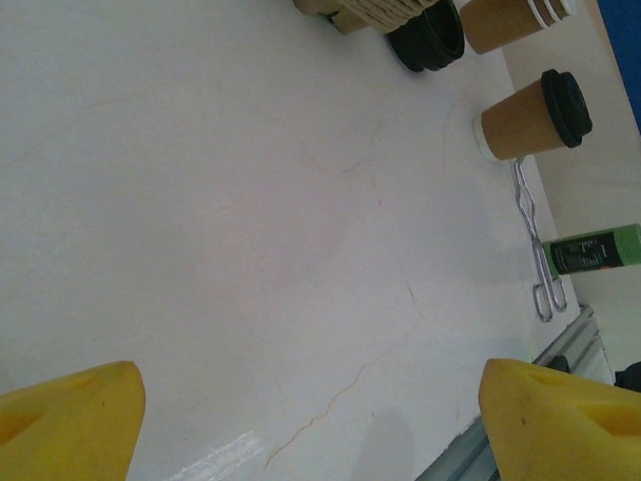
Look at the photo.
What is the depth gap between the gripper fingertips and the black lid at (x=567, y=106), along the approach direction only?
Approx. 36.0 centimetres
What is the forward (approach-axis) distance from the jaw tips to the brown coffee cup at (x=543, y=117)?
Approx. 37.0 centimetres
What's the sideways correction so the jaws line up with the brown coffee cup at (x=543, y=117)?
24.6 centimetres right
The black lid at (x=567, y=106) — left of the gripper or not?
No
